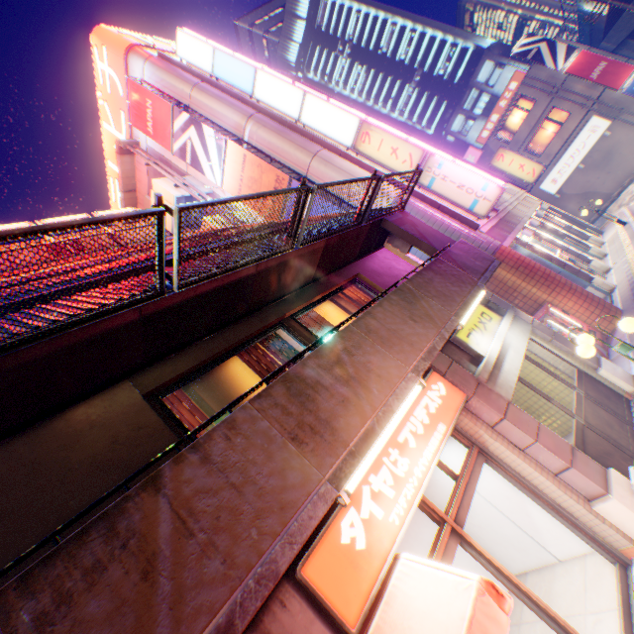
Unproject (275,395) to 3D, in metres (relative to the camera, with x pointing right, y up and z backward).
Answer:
(-0.44, -0.84, -3.39)

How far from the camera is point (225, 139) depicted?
16281 millimetres

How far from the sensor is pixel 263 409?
323cm

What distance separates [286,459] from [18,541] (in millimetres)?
2645

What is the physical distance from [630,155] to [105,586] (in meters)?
38.9

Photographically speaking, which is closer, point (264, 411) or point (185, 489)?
point (185, 489)

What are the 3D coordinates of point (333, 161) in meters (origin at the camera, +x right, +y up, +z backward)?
(0.75, 7.13, -14.59)

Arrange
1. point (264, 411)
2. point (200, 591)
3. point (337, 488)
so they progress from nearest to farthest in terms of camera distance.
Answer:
point (200, 591), point (337, 488), point (264, 411)

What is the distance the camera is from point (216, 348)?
529cm

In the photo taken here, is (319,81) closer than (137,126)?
No

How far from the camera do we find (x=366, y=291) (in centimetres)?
914

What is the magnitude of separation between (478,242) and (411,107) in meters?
59.4

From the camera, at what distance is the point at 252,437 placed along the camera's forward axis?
117 inches

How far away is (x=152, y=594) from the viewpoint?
2037mm

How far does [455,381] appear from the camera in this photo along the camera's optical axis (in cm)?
584

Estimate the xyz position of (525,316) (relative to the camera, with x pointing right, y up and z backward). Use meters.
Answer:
(5.70, 0.01, -8.66)

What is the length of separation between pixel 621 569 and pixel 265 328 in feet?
22.6

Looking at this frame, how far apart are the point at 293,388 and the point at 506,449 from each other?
14.3 ft

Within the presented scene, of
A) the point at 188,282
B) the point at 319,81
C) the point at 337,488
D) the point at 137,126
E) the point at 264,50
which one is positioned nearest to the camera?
the point at 337,488

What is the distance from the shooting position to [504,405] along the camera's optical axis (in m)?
5.77

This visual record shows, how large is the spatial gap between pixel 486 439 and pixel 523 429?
0.61 m

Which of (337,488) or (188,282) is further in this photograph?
(188,282)

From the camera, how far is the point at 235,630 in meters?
2.05
